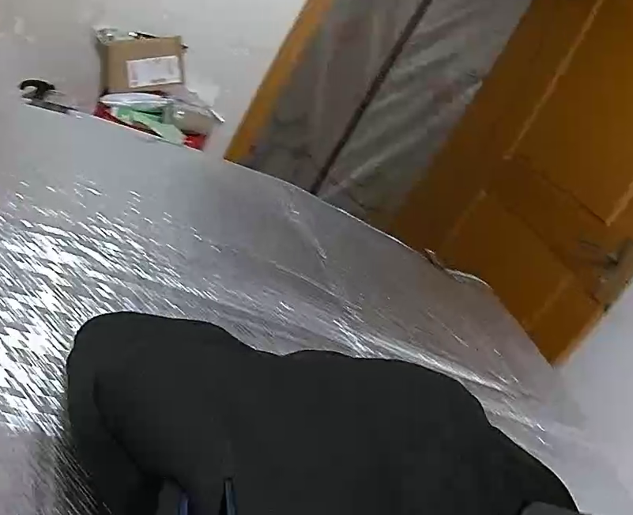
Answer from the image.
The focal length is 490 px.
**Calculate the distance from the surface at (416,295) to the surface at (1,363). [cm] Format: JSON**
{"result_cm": 45.3}

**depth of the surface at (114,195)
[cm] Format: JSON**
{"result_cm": 36.2}

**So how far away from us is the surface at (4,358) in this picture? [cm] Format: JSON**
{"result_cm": 17.6}

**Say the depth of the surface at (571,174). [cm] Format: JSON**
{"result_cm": 131.0}

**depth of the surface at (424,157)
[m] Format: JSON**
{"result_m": 1.980}

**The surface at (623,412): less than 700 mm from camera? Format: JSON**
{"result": false}

